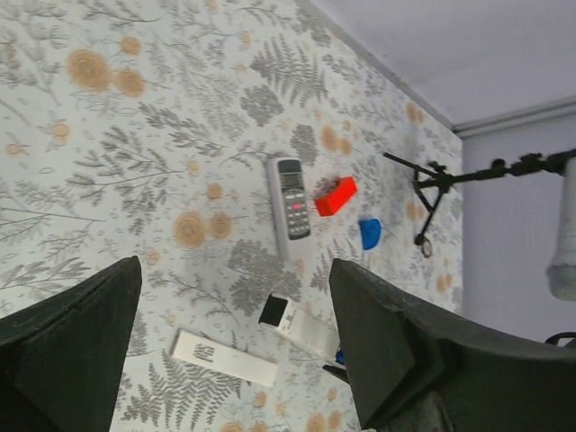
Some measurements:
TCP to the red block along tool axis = 29.8 centimeters.
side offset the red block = 13.3 centimeters right.
